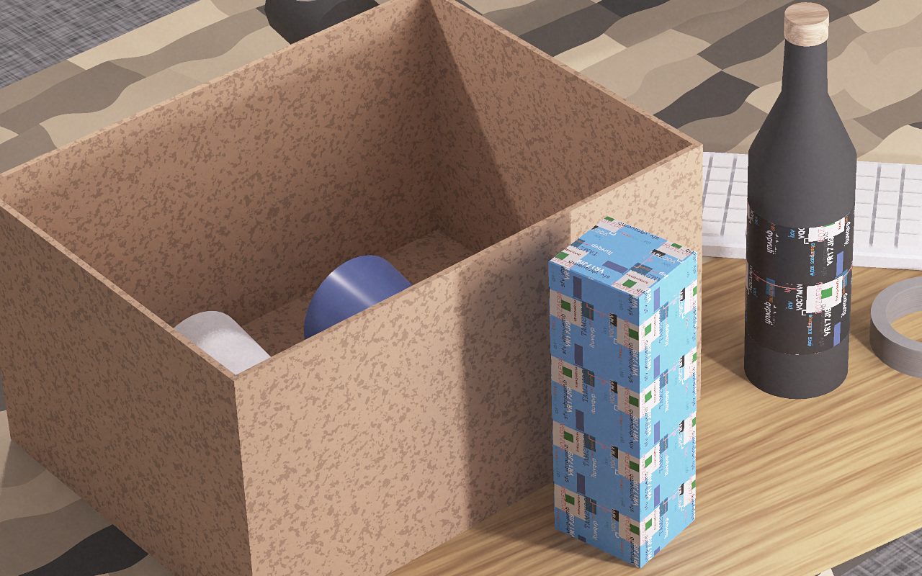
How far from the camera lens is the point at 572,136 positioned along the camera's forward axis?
2331 millimetres

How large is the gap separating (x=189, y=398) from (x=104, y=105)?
0.68 m

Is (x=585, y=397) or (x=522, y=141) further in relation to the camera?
(x=522, y=141)

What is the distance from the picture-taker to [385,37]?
2.40m

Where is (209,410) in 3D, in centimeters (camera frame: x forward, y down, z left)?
(206.0, 7.8, 16.0)

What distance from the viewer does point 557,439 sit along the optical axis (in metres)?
2.18

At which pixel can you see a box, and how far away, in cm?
(624, 389), 211.4 cm

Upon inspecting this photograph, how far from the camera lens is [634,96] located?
2686 mm

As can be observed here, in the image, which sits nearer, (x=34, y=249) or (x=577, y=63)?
(x=34, y=249)

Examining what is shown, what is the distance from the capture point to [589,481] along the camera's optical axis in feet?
7.16

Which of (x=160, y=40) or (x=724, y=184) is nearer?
(x=724, y=184)

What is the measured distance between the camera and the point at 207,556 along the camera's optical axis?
2.15 metres

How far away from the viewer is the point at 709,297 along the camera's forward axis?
244.7 cm

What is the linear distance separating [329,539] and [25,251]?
0.935 ft

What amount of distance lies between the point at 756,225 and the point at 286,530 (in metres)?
0.41

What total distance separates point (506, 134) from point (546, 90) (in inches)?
2.98

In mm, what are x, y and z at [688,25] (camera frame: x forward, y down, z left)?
(2776, -226, -195)

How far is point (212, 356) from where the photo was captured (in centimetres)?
227.5
